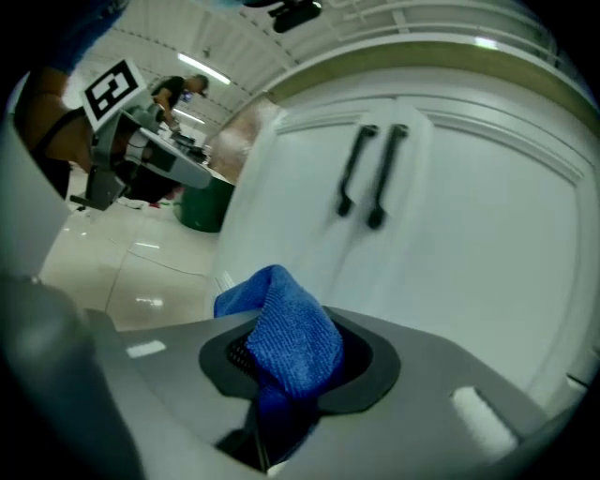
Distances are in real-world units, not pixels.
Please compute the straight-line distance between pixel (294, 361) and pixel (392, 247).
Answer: 117 mm
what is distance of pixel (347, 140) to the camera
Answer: 183 mm
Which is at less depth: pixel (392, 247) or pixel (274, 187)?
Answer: pixel (392, 247)
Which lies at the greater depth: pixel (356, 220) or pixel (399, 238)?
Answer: pixel (356, 220)
